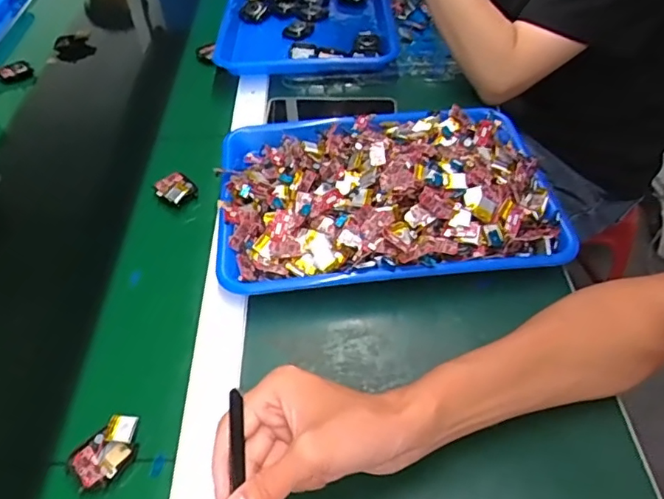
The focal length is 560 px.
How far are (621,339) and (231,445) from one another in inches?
11.13

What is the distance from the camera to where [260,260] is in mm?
510

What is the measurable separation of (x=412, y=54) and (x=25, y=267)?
1334 mm

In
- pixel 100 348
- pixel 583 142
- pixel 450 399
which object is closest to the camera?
pixel 450 399

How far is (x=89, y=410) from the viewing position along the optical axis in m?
0.50

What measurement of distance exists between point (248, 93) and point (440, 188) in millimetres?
354

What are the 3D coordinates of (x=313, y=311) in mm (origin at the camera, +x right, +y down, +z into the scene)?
(-16, 55, 490)

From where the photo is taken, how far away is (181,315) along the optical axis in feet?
1.67

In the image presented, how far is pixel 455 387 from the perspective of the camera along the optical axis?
0.37 m

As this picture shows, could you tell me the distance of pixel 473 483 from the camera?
0.39m

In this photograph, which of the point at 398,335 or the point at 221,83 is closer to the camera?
the point at 398,335

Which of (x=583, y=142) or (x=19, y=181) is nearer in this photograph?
(x=583, y=142)

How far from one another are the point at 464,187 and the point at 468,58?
240 millimetres

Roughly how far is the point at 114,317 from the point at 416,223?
0.30 meters

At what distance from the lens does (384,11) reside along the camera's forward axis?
840 mm

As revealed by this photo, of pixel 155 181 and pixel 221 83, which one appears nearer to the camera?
pixel 155 181

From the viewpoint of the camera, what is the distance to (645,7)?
2.133 ft

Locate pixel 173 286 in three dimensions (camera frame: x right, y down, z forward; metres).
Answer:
(-0.149, 0.035, 0.523)

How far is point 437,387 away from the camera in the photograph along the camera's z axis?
364 millimetres

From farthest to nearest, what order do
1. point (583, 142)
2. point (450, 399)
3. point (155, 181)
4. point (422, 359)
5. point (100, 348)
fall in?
point (583, 142) > point (155, 181) > point (100, 348) > point (422, 359) > point (450, 399)

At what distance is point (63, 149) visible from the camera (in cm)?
181.8

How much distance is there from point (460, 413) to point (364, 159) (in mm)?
313

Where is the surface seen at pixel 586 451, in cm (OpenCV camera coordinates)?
(18.3, 14.5, 40.1)
